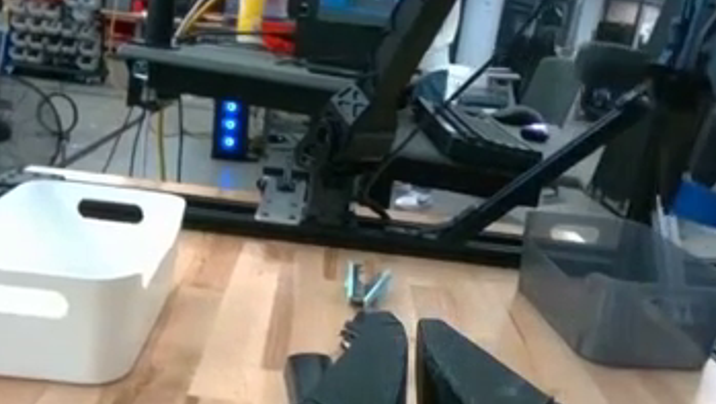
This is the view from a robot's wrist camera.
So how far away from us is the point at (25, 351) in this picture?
411 mm.
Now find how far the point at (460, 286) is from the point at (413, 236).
105 mm.
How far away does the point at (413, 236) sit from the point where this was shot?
766 mm.
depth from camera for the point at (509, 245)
810 mm.
